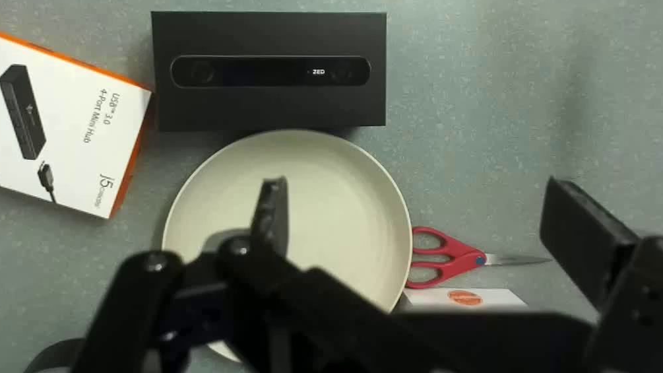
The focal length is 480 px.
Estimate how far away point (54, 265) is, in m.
0.486
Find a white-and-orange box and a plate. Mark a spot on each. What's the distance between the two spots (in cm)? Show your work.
White-and-orange box: at (17, 117), depth ≈ 42.9 cm
Plate: at (348, 213), depth ≈ 52.1 cm
Difference in the image plane ≈ 31.5 cm
Depth difference = 52.1 - 42.9 = 9.2 cm
Straight-line distance = √(difference in the image plane² + depth difference²) = √(31.5² + 9.2²) = 32.8 cm
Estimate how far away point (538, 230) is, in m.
0.561
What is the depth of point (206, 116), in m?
0.432
